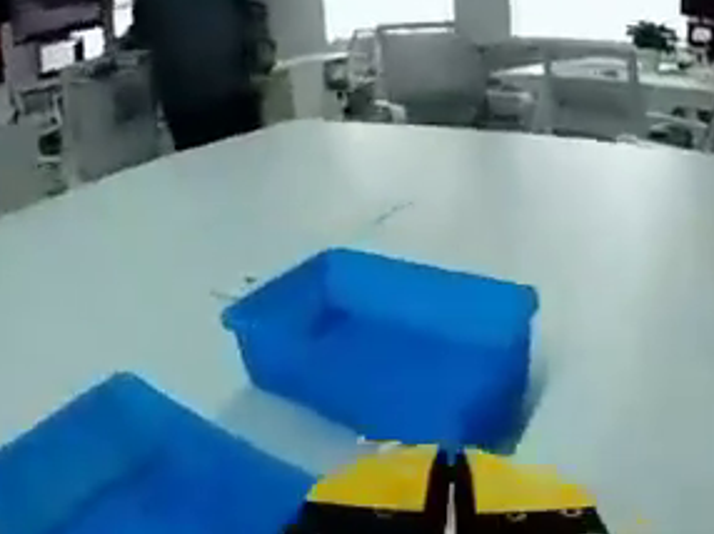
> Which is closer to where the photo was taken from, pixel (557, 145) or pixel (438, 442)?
pixel (438, 442)
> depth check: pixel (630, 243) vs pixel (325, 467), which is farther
pixel (630, 243)
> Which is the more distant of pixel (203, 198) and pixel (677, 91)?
pixel (677, 91)
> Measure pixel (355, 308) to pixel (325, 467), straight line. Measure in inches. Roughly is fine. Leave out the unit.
6
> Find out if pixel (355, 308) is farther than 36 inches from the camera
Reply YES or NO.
NO.
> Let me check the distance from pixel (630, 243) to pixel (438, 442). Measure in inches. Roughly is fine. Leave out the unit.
14
